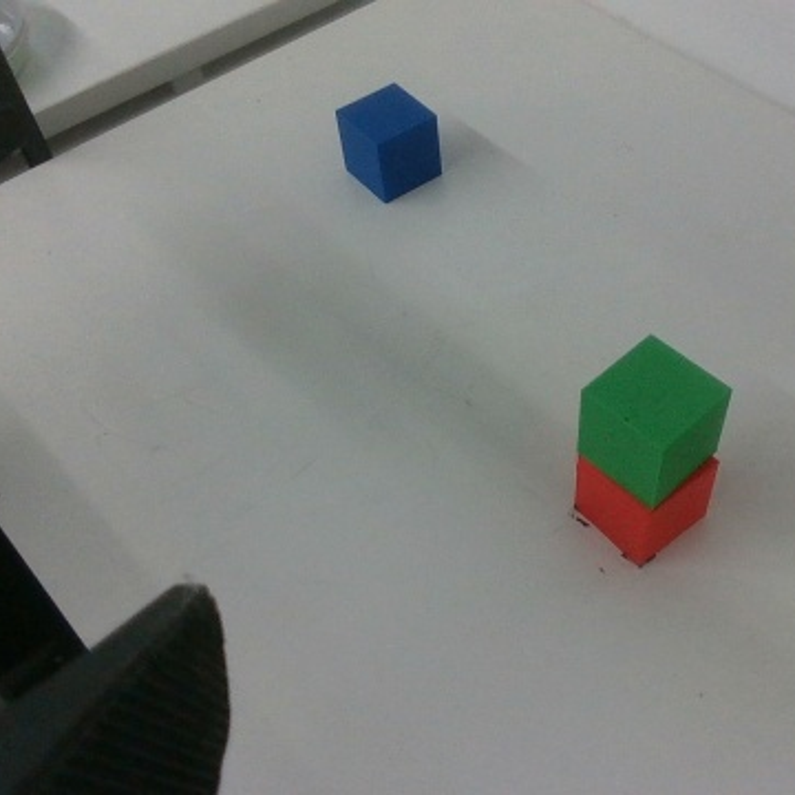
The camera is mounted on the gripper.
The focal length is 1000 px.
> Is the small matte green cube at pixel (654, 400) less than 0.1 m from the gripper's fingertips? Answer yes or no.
no
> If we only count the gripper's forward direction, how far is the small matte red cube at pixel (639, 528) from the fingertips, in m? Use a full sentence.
The axial distance from the jaws to the small matte red cube at pixel (639, 528) is 0.339 m.
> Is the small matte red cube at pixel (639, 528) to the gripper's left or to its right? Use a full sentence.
The small matte red cube at pixel (639, 528) is positioned to the gripper's right.
